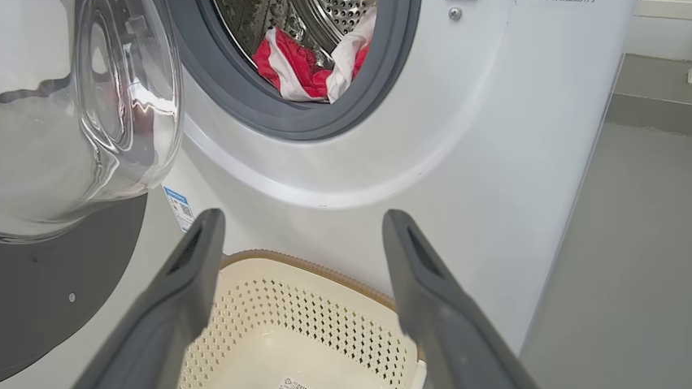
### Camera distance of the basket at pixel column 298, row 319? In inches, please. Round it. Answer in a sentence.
The depth of the basket at pixel column 298, row 319 is 23 in.

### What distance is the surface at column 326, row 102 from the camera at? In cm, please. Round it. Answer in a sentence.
The surface at column 326, row 102 is at a depth of 47 cm.

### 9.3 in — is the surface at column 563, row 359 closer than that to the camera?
Nope.

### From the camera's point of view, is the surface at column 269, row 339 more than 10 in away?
Yep.

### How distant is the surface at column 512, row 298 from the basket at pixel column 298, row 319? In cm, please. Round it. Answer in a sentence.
The distance from the basket at pixel column 298, row 319 to the surface at column 512, row 298 is 30 cm.

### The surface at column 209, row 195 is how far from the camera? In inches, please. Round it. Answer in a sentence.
Looking through the camera, the surface at column 209, row 195 is about 24 in away.

